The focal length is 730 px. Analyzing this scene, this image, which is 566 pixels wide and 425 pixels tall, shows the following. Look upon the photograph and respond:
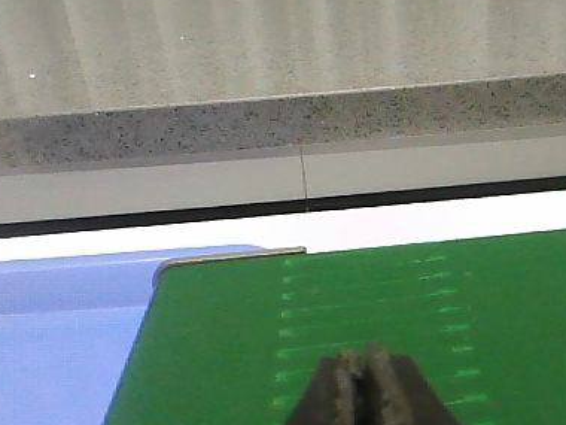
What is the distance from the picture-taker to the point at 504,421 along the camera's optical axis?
0.25 meters

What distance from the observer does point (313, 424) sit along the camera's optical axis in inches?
3.68

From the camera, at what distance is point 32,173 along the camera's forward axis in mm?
570

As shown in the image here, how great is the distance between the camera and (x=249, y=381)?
293 mm

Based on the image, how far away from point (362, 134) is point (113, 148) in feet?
0.60

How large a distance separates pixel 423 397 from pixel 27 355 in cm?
38.4

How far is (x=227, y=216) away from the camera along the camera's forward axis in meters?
0.58

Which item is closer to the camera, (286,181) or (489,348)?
(489,348)

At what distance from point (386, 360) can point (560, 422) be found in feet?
0.54

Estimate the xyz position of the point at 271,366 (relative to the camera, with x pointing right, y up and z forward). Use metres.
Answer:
(-0.005, -0.063, 0.299)

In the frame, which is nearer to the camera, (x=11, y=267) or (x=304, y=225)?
(x=11, y=267)

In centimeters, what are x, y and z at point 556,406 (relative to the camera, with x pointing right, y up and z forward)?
(9.9, -7.0, 25.4)

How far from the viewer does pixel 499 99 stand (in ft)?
1.72

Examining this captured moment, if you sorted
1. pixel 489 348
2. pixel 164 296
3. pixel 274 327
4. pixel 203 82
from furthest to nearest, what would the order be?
1. pixel 203 82
2. pixel 164 296
3. pixel 274 327
4. pixel 489 348

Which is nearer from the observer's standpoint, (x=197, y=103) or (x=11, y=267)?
(x=11, y=267)

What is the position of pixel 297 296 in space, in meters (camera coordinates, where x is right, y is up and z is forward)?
(0.007, -0.039, 0.343)

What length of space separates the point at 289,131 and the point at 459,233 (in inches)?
5.71

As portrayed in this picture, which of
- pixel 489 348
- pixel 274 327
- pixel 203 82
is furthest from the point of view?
pixel 203 82

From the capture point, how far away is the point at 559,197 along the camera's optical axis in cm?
53.3

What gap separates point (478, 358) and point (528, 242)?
0.319 ft

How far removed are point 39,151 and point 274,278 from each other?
27.4cm

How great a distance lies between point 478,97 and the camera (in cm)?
52.4

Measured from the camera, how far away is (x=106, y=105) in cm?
55.4
